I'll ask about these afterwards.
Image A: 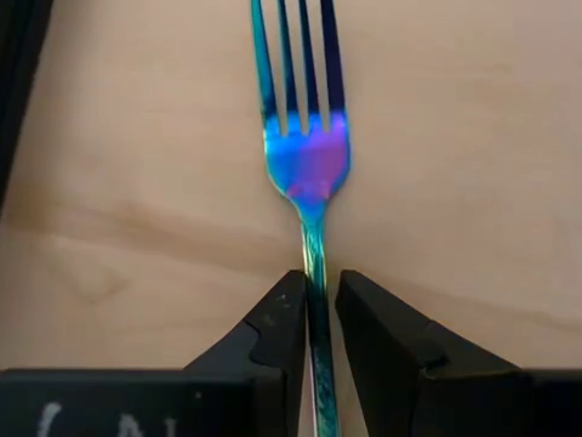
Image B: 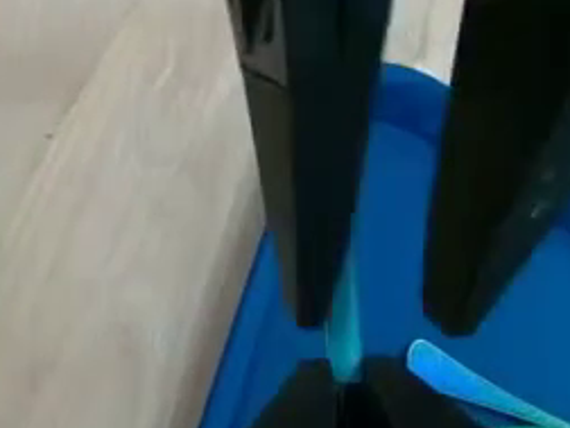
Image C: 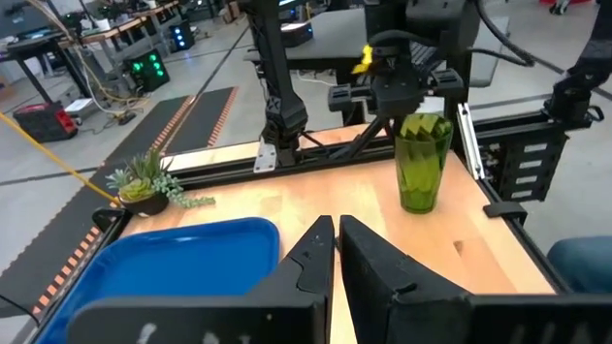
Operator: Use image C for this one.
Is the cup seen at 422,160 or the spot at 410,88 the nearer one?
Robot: spot at 410,88
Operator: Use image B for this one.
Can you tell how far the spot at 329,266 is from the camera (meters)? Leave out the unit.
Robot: 0.108
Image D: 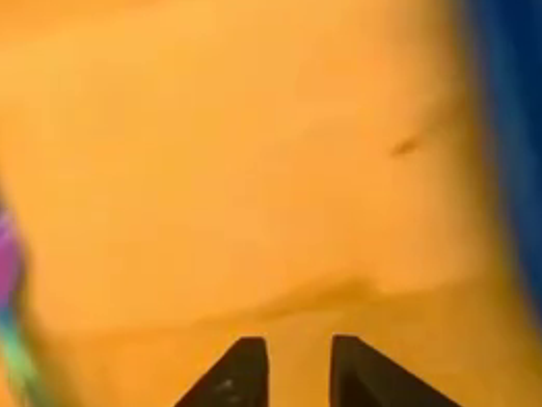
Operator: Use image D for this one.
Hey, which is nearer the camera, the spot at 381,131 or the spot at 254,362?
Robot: spot at 254,362
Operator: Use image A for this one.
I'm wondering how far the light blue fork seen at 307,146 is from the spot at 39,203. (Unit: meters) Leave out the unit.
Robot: 0.080
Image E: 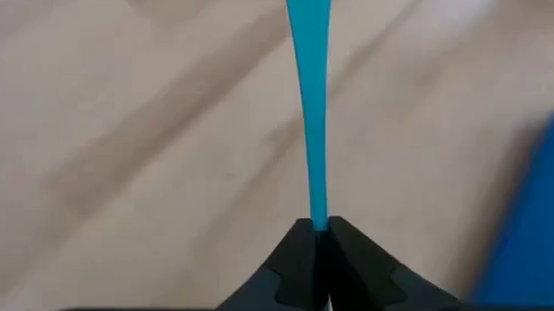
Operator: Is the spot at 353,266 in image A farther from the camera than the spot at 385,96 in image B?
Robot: No
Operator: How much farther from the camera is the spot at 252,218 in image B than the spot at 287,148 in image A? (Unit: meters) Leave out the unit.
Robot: 0.200
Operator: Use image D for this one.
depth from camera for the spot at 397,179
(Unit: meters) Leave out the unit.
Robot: 0.177
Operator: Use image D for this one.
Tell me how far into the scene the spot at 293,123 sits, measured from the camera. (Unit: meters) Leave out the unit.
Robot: 0.181
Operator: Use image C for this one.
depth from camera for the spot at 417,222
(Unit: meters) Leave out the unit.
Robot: 0.527
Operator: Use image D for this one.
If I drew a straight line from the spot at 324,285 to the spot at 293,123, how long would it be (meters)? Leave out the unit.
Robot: 0.043
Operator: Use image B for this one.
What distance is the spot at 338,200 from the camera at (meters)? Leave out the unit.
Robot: 0.104
